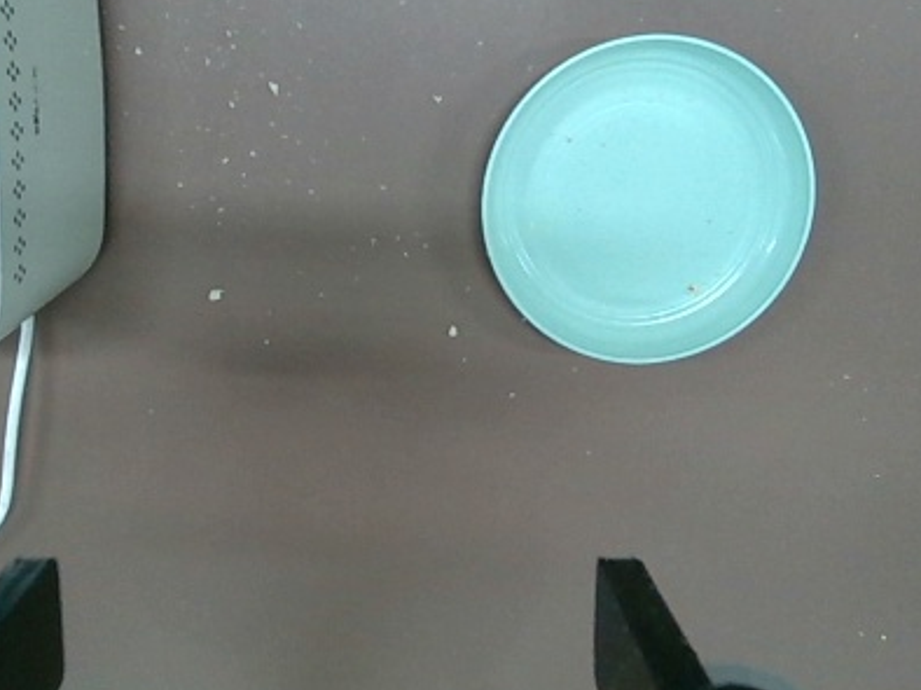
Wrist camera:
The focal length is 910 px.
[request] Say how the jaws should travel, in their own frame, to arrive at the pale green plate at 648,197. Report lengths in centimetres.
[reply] It needs 16.8 cm right, 5.0 cm up and 39.5 cm forward.
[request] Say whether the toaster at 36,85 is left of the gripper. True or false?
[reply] True.
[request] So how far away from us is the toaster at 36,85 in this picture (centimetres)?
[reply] Maybe 42.2 cm.
